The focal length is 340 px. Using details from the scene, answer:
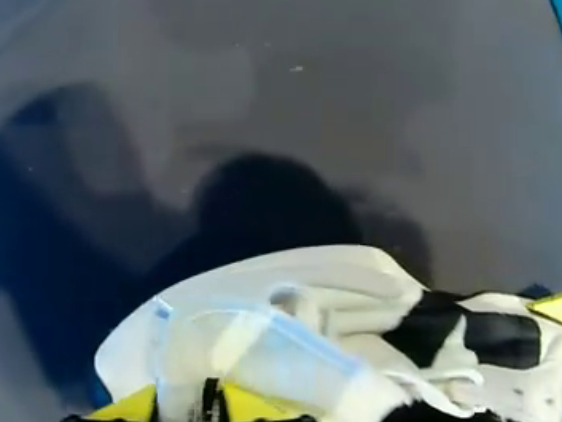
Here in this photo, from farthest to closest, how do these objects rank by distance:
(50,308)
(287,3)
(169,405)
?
(287,3) → (50,308) → (169,405)

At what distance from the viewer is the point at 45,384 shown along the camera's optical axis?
141mm

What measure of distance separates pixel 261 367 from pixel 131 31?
17.9 cm

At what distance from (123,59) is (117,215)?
0.086 meters

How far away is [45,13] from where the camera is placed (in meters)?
0.148

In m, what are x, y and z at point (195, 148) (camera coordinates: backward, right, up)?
(-0.160, -0.041, 0.031)

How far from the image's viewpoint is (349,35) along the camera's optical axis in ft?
0.581

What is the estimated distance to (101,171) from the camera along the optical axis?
0.497 feet

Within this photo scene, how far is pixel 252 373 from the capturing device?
0.103 metres

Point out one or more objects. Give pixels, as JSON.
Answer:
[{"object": "shoe", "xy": [371, 378]}]

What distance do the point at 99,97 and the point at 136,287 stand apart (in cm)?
10.3

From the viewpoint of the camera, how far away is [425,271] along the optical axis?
0.589 ft

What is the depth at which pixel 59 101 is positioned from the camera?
0.487ft

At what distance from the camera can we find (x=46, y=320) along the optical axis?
0.143 m

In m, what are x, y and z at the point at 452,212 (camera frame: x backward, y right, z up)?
(-0.184, 0.104, 0.003)

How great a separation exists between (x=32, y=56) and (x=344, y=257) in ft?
0.677

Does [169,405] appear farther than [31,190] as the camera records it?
No

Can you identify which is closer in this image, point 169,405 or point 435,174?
point 169,405
